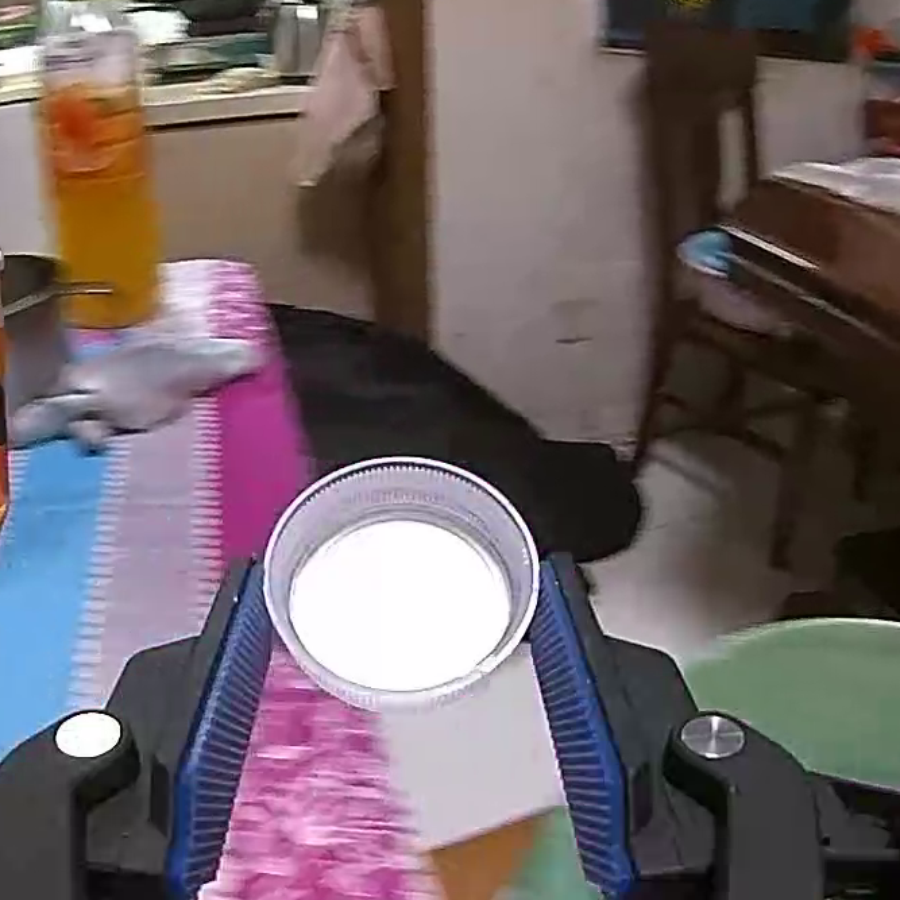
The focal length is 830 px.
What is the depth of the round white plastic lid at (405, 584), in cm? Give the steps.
Real size: about 4.0 cm
Opposite edges: (332, 474), (474, 687)
Size in pixels = sqrt((474 - 332)^2 + (687 - 474)^2) = 256 px
Depth = focal length * real size / size in pixels = 830 * 4.0 / 256 = 13.0 cm
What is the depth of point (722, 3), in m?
1.630
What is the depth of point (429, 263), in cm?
158.4
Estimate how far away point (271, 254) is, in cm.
176.5
